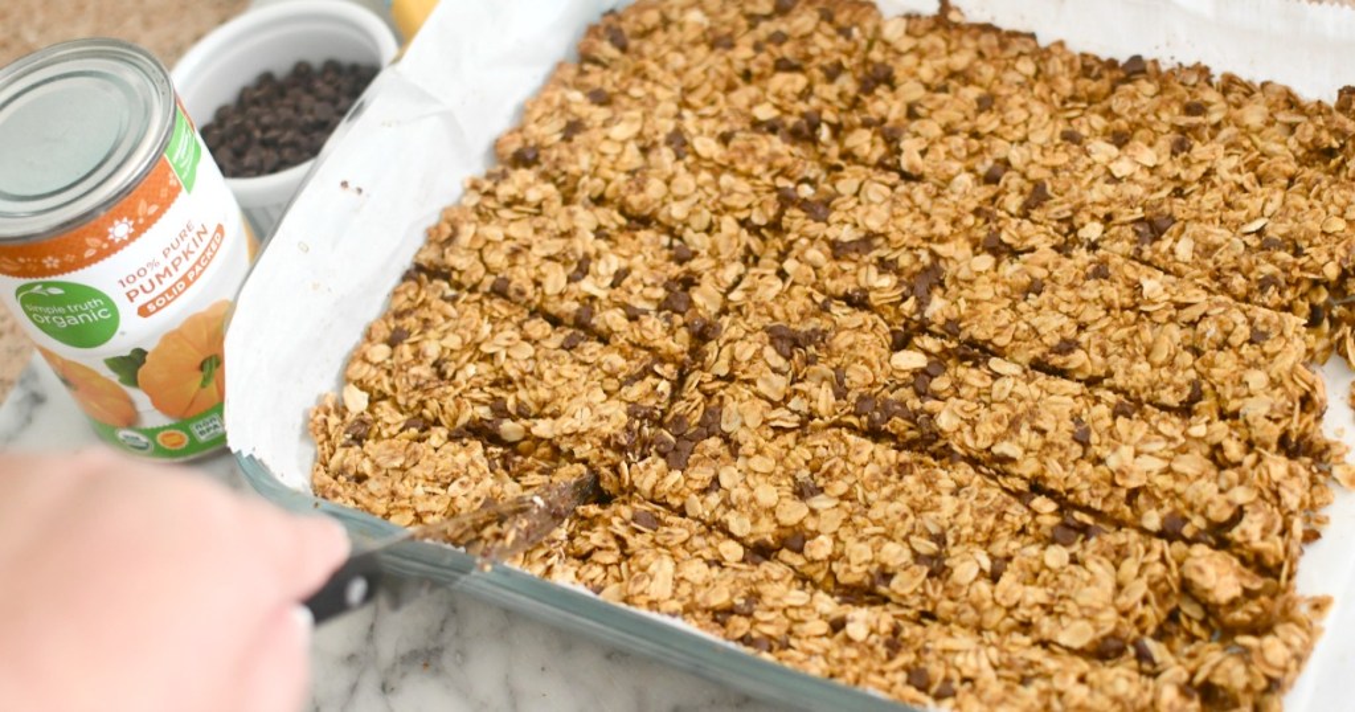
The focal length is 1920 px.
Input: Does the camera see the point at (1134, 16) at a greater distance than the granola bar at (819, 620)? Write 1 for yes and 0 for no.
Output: 1
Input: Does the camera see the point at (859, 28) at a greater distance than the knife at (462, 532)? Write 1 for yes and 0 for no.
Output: 1
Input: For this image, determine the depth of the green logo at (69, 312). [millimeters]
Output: 656 millimeters
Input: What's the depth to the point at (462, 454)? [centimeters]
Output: 68.3 centimeters
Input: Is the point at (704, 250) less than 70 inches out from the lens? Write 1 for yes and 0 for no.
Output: 1
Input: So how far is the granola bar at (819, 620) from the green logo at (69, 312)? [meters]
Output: 0.275 meters
